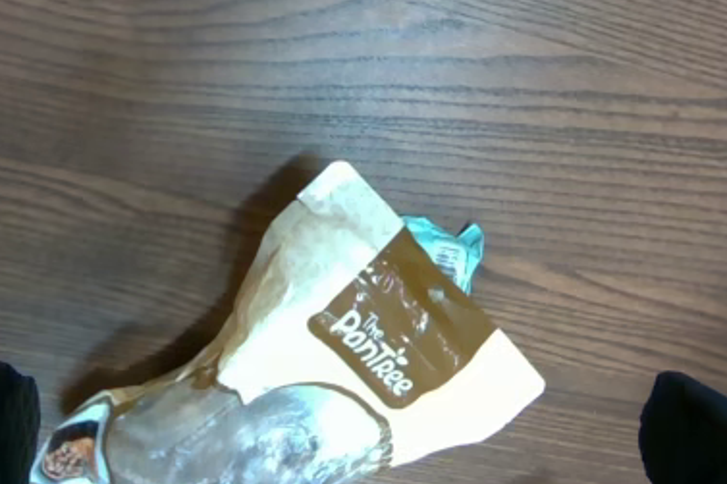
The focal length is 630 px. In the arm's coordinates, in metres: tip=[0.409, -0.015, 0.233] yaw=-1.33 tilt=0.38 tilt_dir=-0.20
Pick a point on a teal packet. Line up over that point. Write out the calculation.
Teal packet: at (456, 251)
Spot straight below the gripper: (255, 190)
Offset right in the picture ≈ 0.104 m
Offset up in the picture ≈ -0.032 m
Picture right, in the arm's axes = (cos(yaw), sin(yaw)) = (cos(-1.33), sin(-1.33)) = (0.238, -0.971)
Picture up, in the arm's axes = (-sin(yaw), cos(yaw)) = (0.971, 0.238)
Move = offset right × picture right + offset up × picture up = 0.104 × (0.238, -0.971) + (-0.032) × (0.971, 0.238) = (-0.006, -0.109) m
New position = tip + move = (0.409, -0.015) + (-0.006, -0.109) = (0.403, -0.124) m
Length of the move = √((-0.006)² + (-0.109)²) = 0.109 m
Lined up already (within 0.02 m)? 0.109 ≥ 0.02, so no
